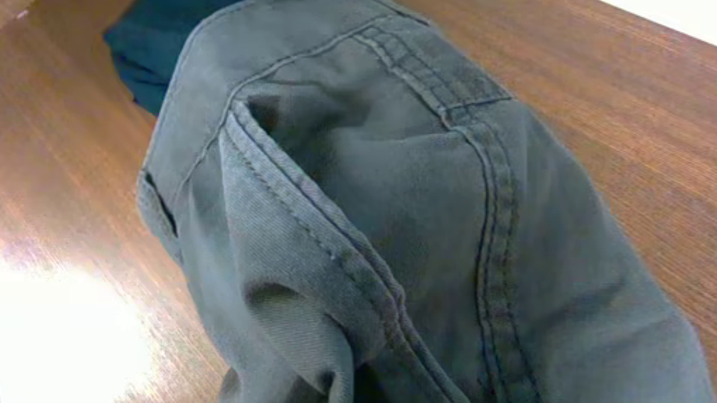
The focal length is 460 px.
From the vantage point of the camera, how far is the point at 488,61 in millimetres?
486

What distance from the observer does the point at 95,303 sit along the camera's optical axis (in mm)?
445

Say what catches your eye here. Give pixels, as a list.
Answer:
- trousers (424, 220)

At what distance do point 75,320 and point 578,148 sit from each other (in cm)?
51.2

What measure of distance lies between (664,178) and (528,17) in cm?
21.8

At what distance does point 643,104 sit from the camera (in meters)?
0.43

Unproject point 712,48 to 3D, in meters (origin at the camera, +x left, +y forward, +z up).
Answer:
(-0.327, 0.443, 0.141)

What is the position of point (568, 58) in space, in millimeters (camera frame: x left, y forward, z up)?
(-208, 469, 142)

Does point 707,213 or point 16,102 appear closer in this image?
point 707,213

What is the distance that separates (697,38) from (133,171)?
594 millimetres

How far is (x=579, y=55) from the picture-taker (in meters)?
0.47

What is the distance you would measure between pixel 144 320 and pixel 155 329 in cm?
1.7

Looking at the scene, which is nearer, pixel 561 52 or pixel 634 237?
pixel 634 237

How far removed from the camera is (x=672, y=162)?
15.86 inches

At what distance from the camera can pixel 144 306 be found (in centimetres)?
43.3

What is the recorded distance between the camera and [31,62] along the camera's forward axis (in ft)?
2.08

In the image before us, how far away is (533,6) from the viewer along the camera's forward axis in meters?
0.51

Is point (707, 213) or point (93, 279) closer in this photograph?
point (707, 213)
